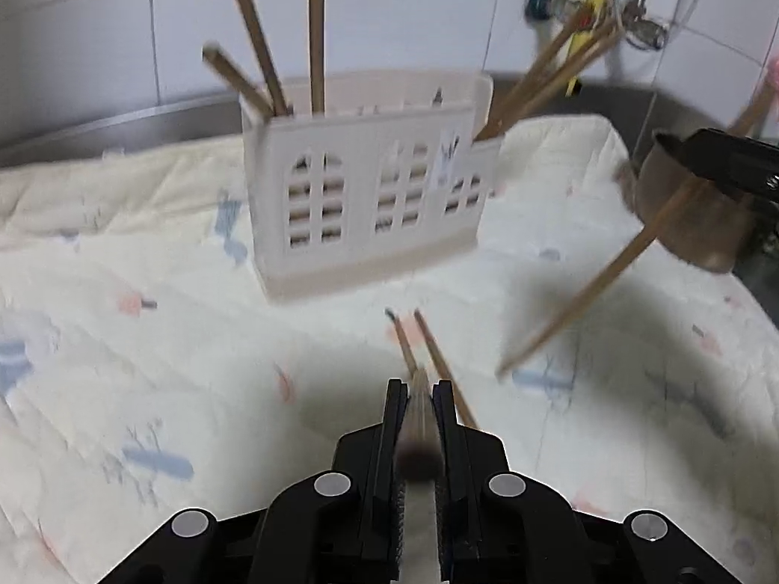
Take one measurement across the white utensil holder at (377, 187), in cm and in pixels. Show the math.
Physical size ≈ 15.8 cm
Edge pixels: (357, 72), (389, 276)
Size in the image = √((389 − 357)² + (276 − 72)²) = 206 px
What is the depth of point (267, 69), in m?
0.207
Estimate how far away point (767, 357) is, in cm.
34.8
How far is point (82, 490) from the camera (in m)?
0.192
